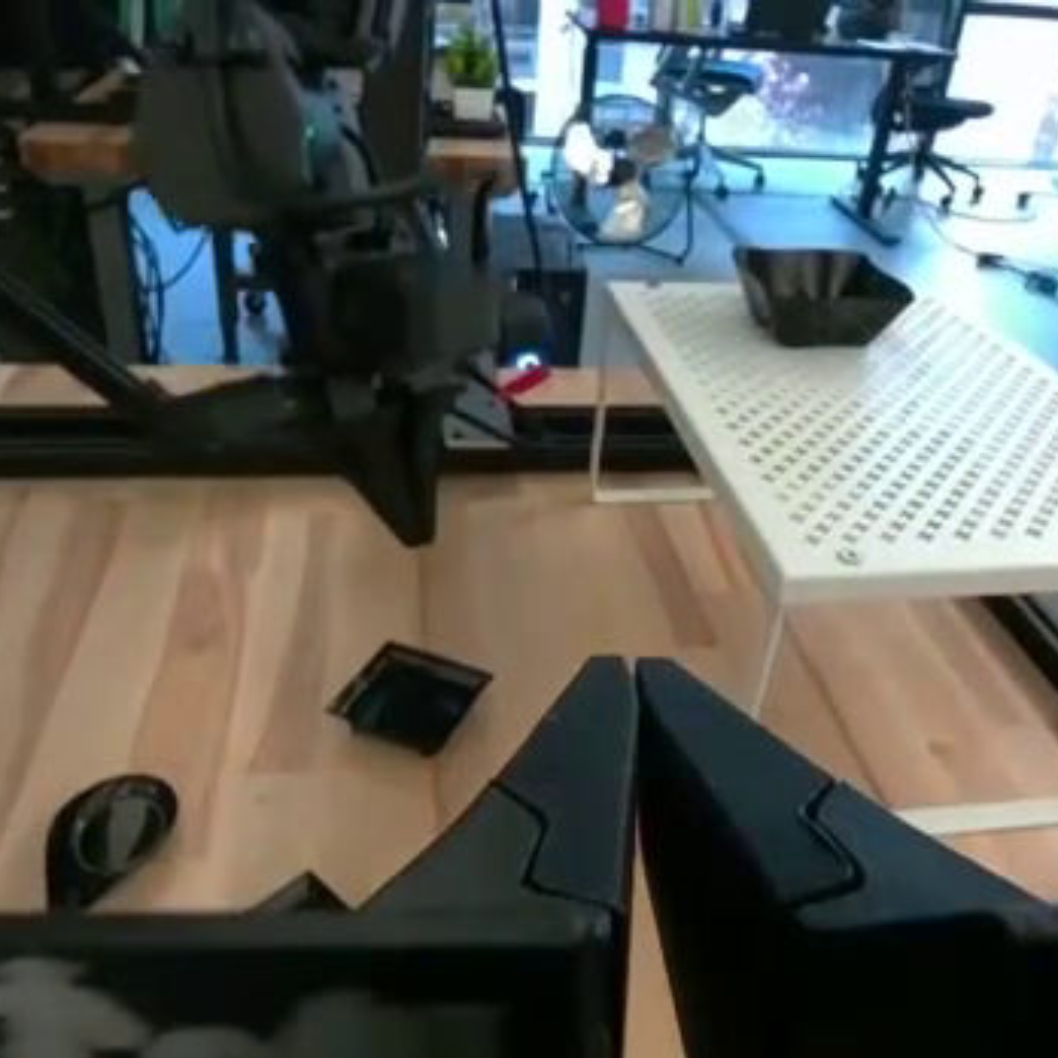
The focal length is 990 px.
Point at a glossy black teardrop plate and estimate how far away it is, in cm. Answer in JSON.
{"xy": [110, 831], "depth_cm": 41.5}
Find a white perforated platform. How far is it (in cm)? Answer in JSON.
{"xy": [919, 469], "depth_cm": 43.2}
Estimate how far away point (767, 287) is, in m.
0.566
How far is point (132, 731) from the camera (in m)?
0.477
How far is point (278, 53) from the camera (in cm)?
34.4
